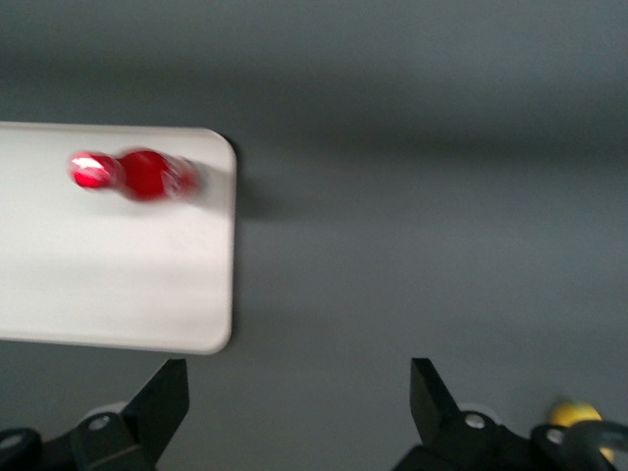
The camera sees the point at (484,67) at a depth of 44.2 centimeters.
The 3D distance between the tray seen at (108,265) and the point at (298,398) comes to 29.2 centimeters.
From the lens, the tray seen at (108,265) is about 46.9 centimeters away.
The point at (298,398) has a depth from the camera of 47.7 centimeters.
The depth of the point at (196,146) is 45.6 centimeters.
